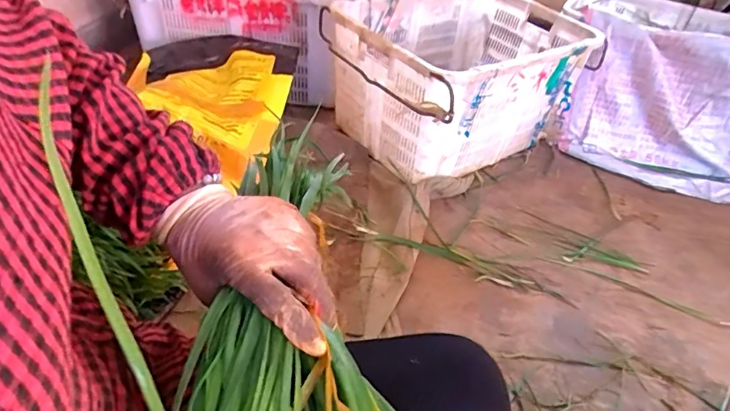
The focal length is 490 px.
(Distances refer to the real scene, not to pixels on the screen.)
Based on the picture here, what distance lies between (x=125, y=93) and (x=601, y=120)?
1.55 metres

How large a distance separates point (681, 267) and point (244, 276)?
1221 mm

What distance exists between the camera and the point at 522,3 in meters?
1.58

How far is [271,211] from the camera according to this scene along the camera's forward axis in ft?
1.22

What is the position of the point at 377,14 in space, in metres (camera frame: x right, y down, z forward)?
(0.036, -0.543, 1.399)

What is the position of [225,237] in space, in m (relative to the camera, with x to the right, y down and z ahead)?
(-0.097, 0.022, 0.350)

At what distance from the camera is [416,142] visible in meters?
1.20

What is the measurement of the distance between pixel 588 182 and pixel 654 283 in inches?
16.60

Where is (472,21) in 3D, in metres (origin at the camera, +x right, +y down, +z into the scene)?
(0.386, -0.657, 1.736)

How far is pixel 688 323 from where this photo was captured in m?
1.05

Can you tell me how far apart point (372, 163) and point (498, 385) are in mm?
1038

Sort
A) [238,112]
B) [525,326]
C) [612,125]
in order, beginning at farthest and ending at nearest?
1. [612,125]
2. [238,112]
3. [525,326]

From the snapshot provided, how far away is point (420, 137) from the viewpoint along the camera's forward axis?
3.874 ft

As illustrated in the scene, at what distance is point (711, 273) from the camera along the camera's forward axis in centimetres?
117.7

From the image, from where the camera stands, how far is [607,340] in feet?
3.28

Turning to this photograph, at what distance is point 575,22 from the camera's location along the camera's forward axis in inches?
58.56

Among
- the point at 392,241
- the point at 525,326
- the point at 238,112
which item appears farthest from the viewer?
the point at 238,112

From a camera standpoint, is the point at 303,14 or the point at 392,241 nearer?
the point at 392,241

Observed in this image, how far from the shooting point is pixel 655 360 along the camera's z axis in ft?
3.19

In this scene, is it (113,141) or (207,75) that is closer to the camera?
(113,141)

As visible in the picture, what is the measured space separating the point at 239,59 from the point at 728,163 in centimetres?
157.9

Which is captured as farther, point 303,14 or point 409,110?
point 303,14

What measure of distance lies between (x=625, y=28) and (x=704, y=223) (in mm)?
645
